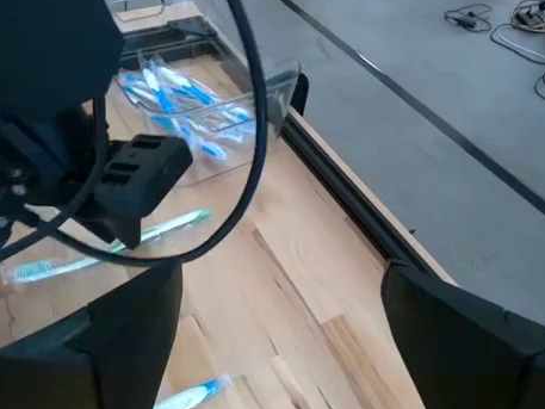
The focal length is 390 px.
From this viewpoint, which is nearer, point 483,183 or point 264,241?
point 264,241

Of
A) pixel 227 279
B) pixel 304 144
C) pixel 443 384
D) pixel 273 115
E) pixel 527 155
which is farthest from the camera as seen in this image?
pixel 527 155

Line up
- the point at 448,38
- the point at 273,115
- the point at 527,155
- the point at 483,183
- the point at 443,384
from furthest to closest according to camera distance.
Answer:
1. the point at 448,38
2. the point at 527,155
3. the point at 483,183
4. the point at 273,115
5. the point at 443,384

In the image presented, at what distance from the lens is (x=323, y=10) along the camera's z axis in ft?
8.722

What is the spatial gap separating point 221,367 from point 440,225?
55.44 inches

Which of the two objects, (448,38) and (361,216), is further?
(448,38)

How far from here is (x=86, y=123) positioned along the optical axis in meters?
0.232

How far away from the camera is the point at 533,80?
2.323 meters

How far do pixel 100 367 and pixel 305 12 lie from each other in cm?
287.2

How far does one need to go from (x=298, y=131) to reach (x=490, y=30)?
284.3 cm

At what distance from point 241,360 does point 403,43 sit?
8.437 feet

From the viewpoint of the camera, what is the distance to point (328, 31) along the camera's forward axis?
247.5cm

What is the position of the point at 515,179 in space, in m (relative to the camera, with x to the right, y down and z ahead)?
(1.058, -0.109, 1.754)

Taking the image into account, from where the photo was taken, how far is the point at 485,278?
140.0 cm

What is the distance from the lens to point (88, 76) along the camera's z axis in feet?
0.529

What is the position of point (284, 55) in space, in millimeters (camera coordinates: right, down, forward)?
(65, -854, 2235)

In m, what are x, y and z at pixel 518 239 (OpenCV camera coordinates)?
(0.935, 0.132, 1.532)

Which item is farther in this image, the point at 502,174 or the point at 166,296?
the point at 502,174

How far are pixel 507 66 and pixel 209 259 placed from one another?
2663mm

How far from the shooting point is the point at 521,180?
1755 mm

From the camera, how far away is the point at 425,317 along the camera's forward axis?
0.284ft

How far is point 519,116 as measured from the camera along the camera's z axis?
2.076 meters

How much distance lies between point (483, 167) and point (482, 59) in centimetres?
102.2
